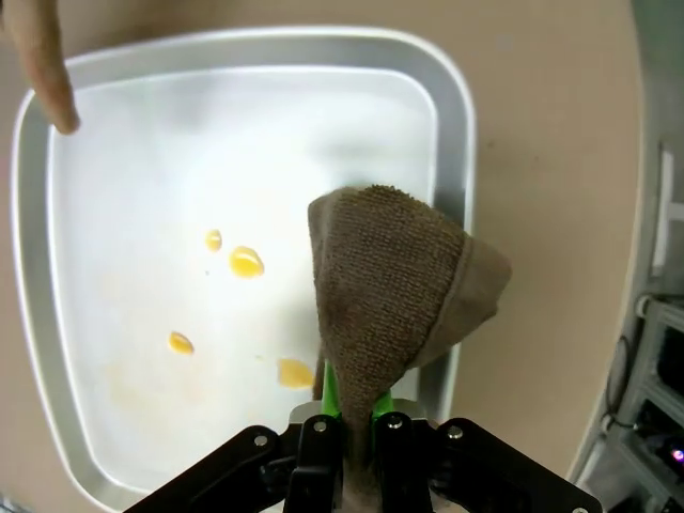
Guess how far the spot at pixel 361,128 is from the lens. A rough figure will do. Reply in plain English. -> The estimated depth of the spot at pixel 361,128 from the camera is 22 cm.
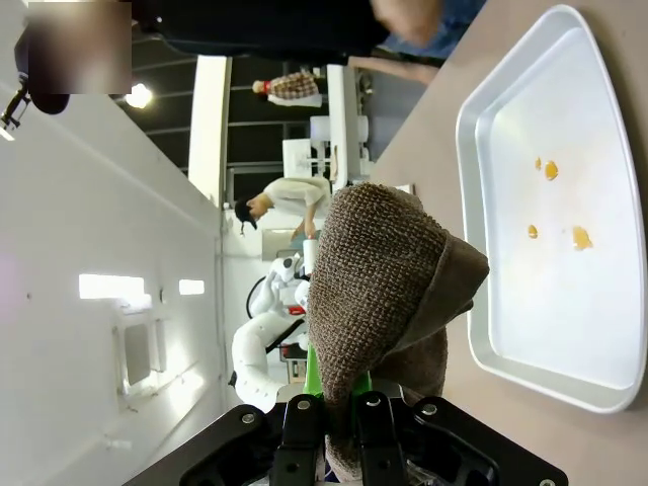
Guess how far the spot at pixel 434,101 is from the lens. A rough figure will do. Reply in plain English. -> The estimated depth of the spot at pixel 434,101 from the camera is 63 cm.
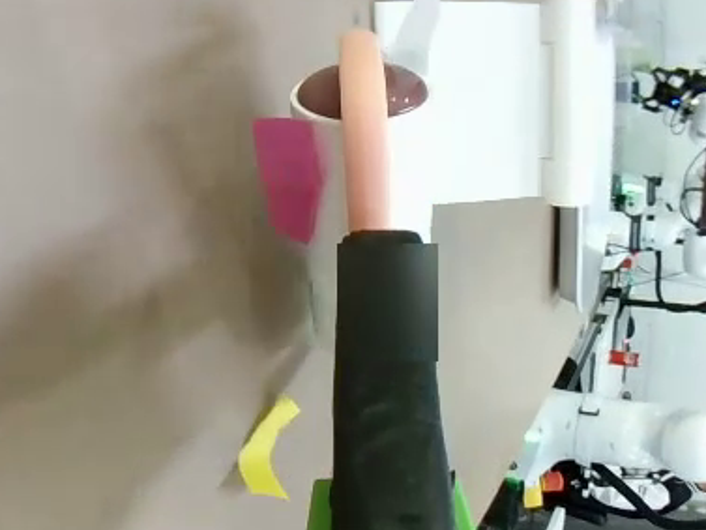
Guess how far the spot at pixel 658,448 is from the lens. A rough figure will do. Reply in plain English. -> The estimated depth of the spot at pixel 658,448 from the camera is 95 cm.
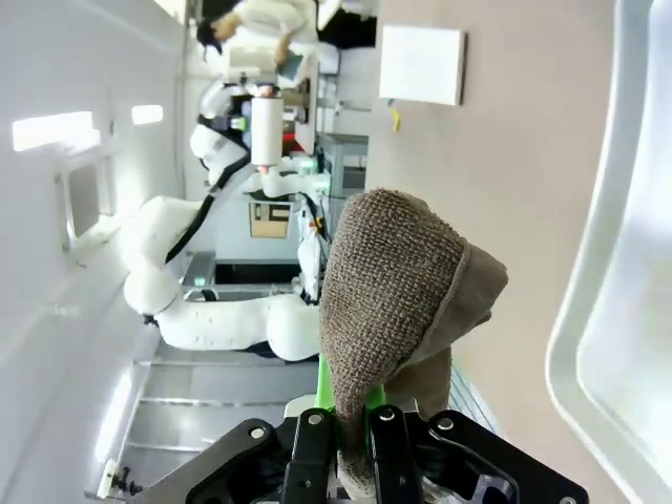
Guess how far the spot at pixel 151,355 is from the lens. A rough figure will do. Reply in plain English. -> The estimated depth of the spot at pixel 151,355 from the camera is 388 cm.
